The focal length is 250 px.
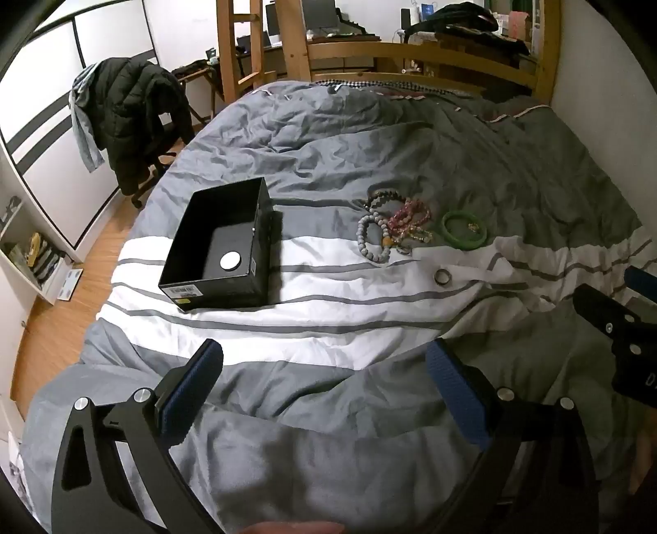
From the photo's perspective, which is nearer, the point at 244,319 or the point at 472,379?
the point at 472,379

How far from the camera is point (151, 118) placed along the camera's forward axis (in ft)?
2.872

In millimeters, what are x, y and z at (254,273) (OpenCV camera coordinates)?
(-74, 1, 256)

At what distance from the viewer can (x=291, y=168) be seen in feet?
1.382

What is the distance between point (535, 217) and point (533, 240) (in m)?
0.050

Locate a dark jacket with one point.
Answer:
[131,119]

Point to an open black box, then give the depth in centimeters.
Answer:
(224, 250), 35.0 centimeters

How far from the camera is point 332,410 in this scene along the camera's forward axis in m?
0.190

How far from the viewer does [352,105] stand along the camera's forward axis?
17.86 inches

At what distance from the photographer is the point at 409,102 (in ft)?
1.713

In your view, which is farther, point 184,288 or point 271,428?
point 184,288

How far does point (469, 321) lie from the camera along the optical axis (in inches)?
9.48

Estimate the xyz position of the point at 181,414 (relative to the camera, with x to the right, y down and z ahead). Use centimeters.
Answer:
(-4.9, 4.7, 6.5)

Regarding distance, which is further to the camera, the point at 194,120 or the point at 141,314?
the point at 194,120

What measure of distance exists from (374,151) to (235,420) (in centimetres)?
45.5

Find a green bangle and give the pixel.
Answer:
[464,230]

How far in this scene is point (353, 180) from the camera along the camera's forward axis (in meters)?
0.384

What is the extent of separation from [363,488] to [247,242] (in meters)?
0.328

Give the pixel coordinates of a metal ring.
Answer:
(443, 276)

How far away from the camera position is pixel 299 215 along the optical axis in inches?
14.28

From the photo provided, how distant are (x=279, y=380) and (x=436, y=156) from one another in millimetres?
470

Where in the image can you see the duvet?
(329,135)
